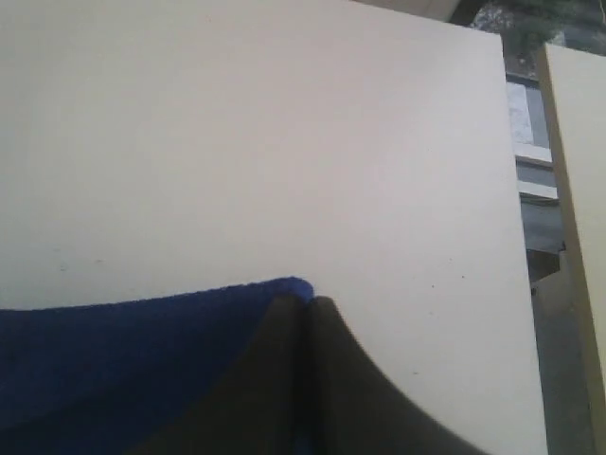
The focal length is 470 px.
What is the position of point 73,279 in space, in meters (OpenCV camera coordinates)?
(-0.198, 0.062, 0.409)

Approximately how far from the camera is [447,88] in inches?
23.39

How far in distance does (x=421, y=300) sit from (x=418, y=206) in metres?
0.105

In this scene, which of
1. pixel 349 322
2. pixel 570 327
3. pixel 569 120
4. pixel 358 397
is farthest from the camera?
pixel 569 120

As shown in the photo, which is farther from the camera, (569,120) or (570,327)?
(569,120)

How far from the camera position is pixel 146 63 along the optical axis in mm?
529

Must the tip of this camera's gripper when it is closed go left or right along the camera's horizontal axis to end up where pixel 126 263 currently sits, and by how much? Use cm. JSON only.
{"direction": "left", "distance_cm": 15.8}

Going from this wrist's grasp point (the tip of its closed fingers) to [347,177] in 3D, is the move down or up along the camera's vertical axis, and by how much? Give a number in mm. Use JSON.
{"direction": "up", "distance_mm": 64}

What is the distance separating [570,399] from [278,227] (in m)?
0.354

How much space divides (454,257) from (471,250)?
0.021m

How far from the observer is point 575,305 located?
522 mm

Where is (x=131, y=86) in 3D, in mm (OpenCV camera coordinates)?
(-186, -131, 511)

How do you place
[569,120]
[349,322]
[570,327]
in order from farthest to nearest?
[569,120] → [570,327] → [349,322]

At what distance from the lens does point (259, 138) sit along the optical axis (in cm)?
51.0

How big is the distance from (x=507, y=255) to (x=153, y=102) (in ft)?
1.353

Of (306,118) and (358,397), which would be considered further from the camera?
(306,118)

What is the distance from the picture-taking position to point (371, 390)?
7.6 cm

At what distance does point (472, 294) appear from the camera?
47.4 centimetres

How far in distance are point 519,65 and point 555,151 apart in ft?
3.828

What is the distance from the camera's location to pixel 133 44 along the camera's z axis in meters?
0.538

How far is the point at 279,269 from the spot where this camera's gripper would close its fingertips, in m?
0.331

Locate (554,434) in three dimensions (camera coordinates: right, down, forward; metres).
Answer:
(0.242, 0.218, 0.451)

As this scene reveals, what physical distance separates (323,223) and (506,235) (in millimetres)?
204

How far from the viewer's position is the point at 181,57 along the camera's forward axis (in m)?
0.542

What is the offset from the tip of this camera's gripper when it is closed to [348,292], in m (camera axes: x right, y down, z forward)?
(0.046, 0.050, 0.332)

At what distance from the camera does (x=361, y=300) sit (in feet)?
1.479

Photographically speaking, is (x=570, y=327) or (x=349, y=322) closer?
(x=349, y=322)
